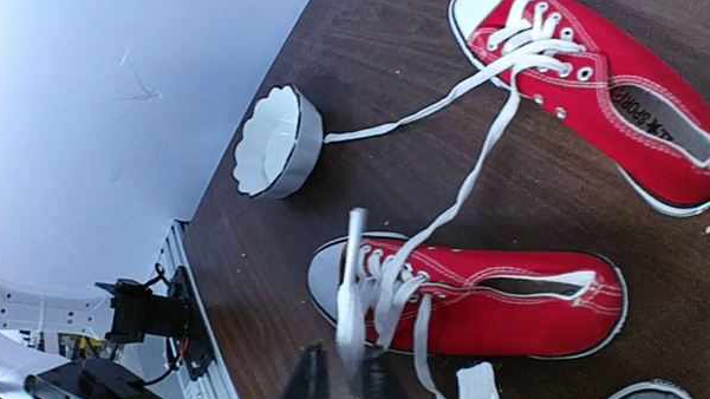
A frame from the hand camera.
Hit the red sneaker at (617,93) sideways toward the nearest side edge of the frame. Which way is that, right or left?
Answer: right
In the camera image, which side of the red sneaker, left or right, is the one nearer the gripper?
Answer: left
